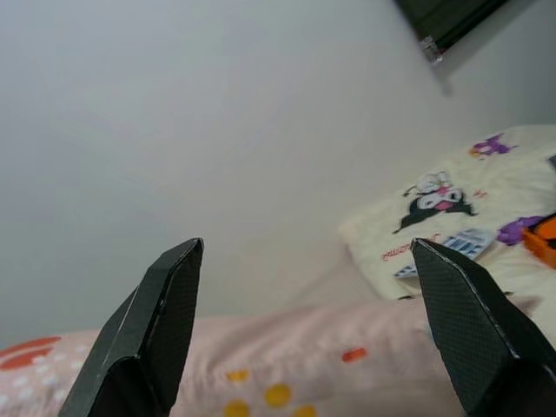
- Checking: how far is the spotted pillow located at (287, 382) from my camera right now in centimetres?
- 25 cm
- what depth is pixel (472, 325) at
Use centimetres.
- 8 cm
- the depth at pixel (395, 268) in centimetres?
- 82 cm
- How far from pixel (153, 283) is the spotted pillow located at (287, 382) in centimetres?
- 20 cm
